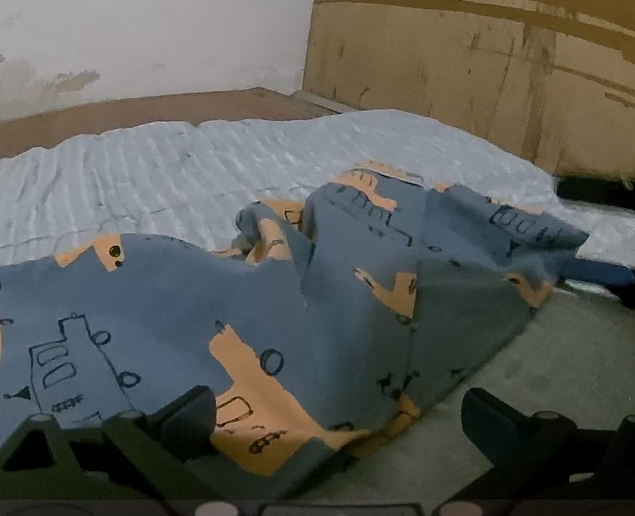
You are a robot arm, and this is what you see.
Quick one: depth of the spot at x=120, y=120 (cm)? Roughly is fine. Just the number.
88

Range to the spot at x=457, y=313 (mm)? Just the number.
205

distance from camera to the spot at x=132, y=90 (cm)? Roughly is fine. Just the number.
116

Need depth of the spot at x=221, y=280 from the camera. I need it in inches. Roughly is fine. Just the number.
8

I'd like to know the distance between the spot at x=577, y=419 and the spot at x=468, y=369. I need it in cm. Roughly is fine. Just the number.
6

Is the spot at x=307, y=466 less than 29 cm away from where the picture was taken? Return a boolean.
True

